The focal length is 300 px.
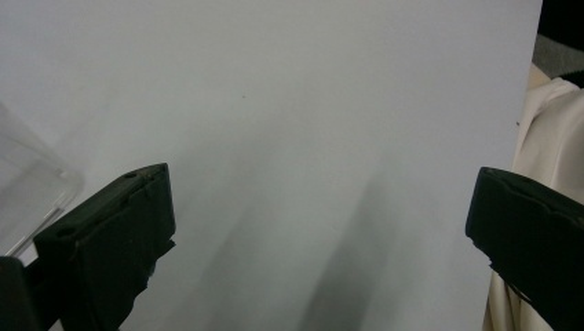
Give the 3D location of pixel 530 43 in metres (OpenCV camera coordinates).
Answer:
(0.186, -0.095, 0.232)

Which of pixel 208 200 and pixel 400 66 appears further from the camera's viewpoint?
pixel 400 66

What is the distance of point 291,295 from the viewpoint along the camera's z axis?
0.122 metres

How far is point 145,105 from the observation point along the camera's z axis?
0.149m

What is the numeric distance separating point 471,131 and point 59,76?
0.748 ft

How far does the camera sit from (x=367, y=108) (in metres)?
0.174

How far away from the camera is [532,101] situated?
0.787 feet

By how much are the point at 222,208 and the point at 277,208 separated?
0.025 metres

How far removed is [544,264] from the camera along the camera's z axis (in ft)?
0.217

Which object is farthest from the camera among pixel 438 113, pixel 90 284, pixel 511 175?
pixel 438 113

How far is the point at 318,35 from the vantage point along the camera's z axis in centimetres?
19.4

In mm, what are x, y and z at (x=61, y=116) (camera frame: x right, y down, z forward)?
(-108, -23, 139)

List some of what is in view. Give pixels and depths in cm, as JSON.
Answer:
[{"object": "tray", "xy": [28, 193], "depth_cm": 12.1}]

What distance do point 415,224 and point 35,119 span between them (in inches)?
7.29

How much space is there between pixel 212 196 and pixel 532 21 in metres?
0.293

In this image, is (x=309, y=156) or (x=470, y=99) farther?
(x=470, y=99)

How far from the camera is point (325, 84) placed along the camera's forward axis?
17.6 centimetres

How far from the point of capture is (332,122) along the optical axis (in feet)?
0.541
